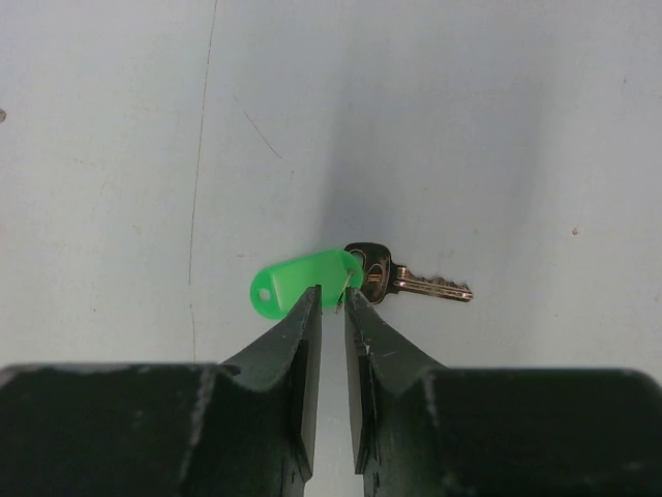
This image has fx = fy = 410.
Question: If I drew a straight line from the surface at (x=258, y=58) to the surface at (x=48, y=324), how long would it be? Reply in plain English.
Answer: The surface at (x=258, y=58) and the surface at (x=48, y=324) are 15.9cm apart.

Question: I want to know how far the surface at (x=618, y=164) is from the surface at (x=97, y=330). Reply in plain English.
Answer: distance from the surface at (x=618, y=164) to the surface at (x=97, y=330) is roughly 23.2cm

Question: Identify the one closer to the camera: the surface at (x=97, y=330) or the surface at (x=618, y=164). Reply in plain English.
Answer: Comparing how far the surface at (x=97, y=330) and the surface at (x=618, y=164) are from the camera, the nearer is the surface at (x=618, y=164).

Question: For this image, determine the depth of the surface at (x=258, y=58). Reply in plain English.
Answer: Relative to the camera, the surface at (x=258, y=58) sits at a depth of 17.4cm.

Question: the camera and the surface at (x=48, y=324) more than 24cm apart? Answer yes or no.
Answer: No

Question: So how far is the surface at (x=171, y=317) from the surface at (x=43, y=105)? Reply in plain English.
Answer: The distance separating the surface at (x=171, y=317) and the surface at (x=43, y=105) is roughly 12.0cm.

